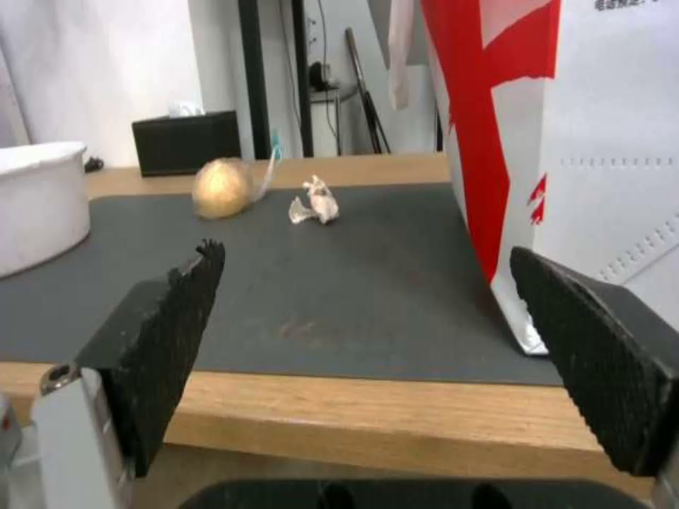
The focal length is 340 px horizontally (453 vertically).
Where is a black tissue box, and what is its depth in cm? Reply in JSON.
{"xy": [175, 145], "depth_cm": 77.2}
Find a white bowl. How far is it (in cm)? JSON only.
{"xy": [43, 191], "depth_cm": 39.8}
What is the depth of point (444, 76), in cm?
27.7
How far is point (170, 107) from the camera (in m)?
0.825
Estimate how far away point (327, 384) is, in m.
0.234
